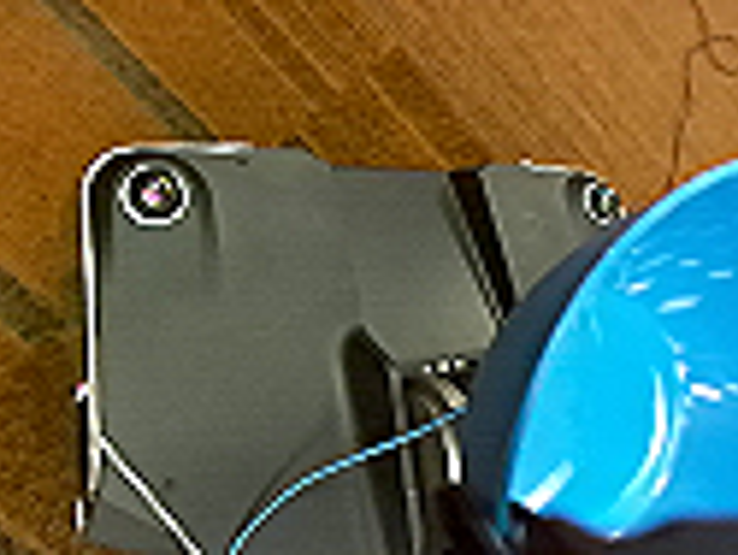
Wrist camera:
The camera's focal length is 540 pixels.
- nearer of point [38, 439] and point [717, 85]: point [38, 439]
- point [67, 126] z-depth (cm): 73.3
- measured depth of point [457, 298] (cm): 59.6
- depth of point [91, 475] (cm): 43.0
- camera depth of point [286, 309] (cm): 50.5
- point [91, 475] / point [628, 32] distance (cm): 146.2
